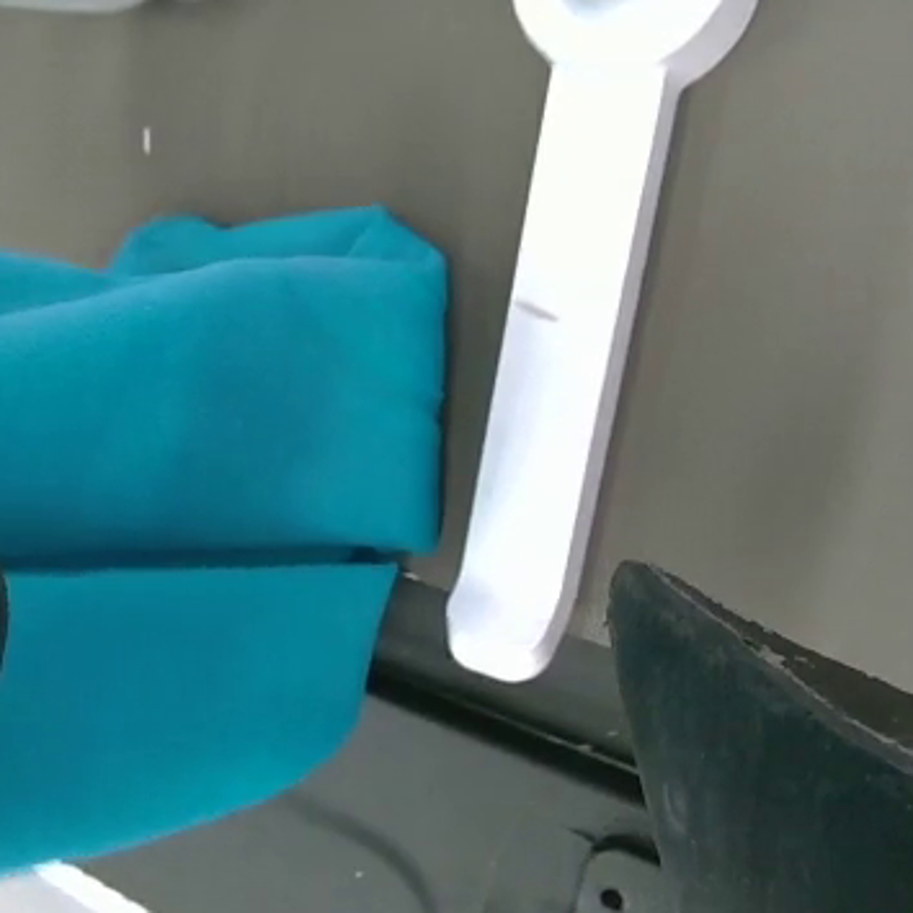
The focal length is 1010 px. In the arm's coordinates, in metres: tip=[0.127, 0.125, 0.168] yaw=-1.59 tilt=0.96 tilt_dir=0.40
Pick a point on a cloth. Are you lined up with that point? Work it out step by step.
Cloth: at (21, 434)
Spot straight below the gripper: (570, 505)
Gap right in the picture ≈ -0.075 m
Gap up in the picture ≈ 0.020 m
Picture right, in the arm's axes = (cos(yaw), sin(yaw)) = (cos(-1.59), sin(-1.59)) = (-0.019, -1.000)
Picture up, in the arm's axes = (-sin(yaw), cos(yaw)) = (1.000, -0.019)
Move = gap right × picture right + gap up × picture up = -0.075 × (-0.019, -1.000) + 0.020 × (1.000, -0.019) = (0.021, 0.075) m
New position = tip + move = (0.127, 0.125) + (0.021, 0.075) = (0.148, 0.200) m
Length of the move = √(0.021² + 0.075²) = 0.078 m
Lined up (within 0.02 m)? 0.078 ≥ 0.02, so no
